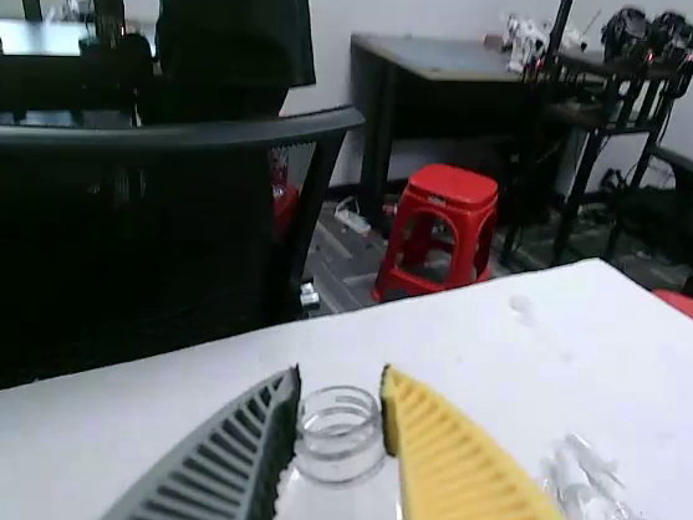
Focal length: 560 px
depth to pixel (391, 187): 2.59 m.
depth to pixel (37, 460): 0.41 m.
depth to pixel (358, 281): 2.02 m.
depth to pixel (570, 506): 0.41 m.
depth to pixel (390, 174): 2.55 m.
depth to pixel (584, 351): 0.58 m.
